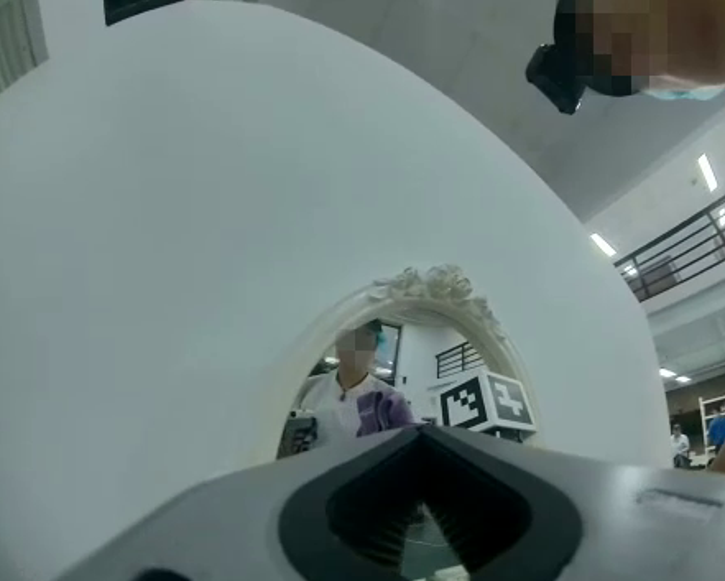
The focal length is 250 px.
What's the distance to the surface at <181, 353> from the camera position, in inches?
about 12.3 inches

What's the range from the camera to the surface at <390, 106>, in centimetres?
about 86.5 centimetres

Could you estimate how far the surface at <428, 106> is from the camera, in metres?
about 1.019 metres

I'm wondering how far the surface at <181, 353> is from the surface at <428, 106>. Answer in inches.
about 51.6 inches

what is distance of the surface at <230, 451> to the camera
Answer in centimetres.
about 27.2 centimetres

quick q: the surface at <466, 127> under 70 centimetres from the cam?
no

